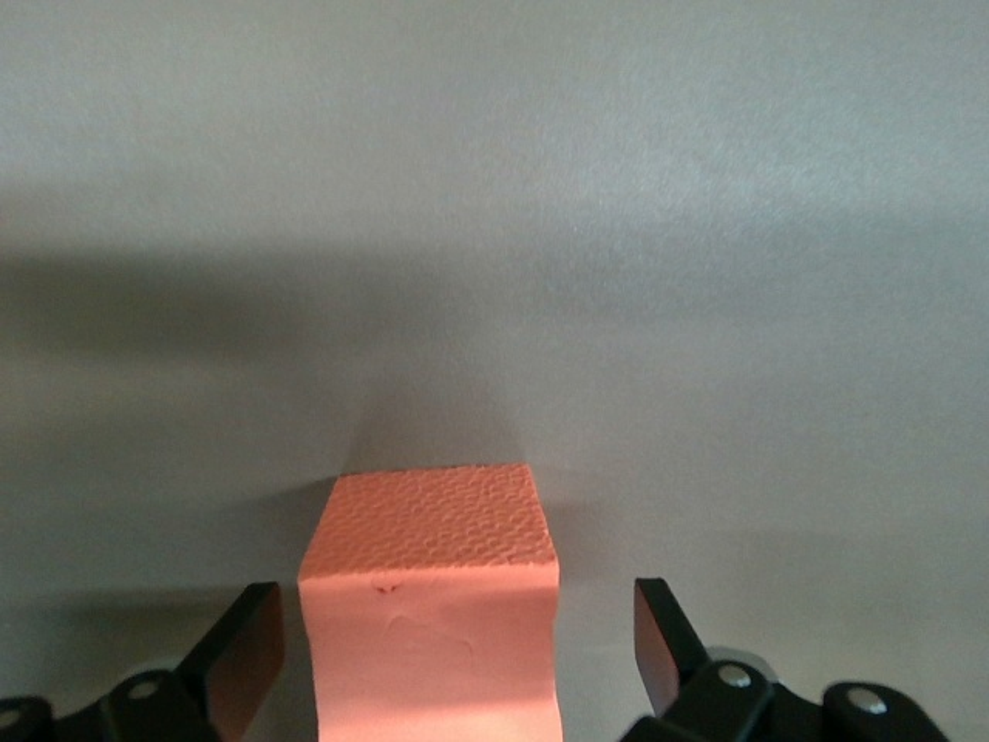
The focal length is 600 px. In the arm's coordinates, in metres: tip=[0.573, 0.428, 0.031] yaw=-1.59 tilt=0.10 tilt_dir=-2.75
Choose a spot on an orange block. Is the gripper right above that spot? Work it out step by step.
Orange block: at (430, 572)
Where the gripper would land: (458, 591)
Gap right in the picture ≈ -0.005 m
Gap up in the picture ≈ 0.023 m
Picture right, in the arm's axes = (cos(yaw), sin(yaw)) = (cos(-1.59), sin(-1.59)) = (-0.019, -1.000)
Picture up, in the arm's axes = (-sin(yaw), cos(yaw)) = (1.000, -0.019)
Move = gap right × picture right + gap up × picture up = -0.005 × (-0.019, -1.000) + 0.023 × (1.000, -0.019) = (0.023, 0.005) m
Goal = tip + move = (0.573, 0.428) + (0.023, 0.005) = (0.596, 0.433) m
Length of the move = √(0.023² + 0.005²) = 0.024 m
Lined up (within 0.02 m)? 0.024 ≥ 0.02, so no
